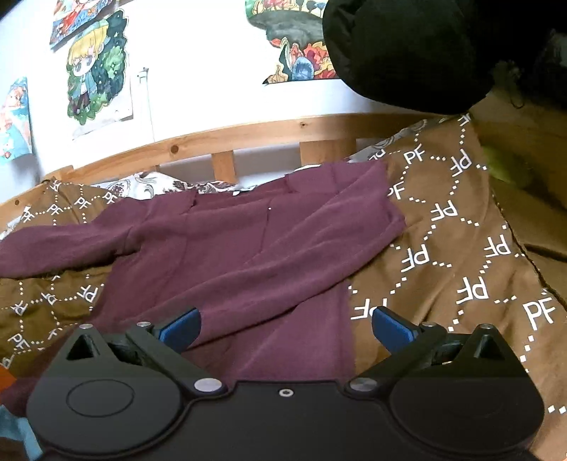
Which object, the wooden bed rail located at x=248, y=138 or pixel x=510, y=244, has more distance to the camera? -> the wooden bed rail located at x=248, y=138
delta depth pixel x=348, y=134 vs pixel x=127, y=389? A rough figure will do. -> approx. 0.45 meters
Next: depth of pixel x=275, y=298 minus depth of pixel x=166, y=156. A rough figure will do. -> approx. -0.29 meters
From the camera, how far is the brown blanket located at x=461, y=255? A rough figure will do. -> approx. 0.22 meters
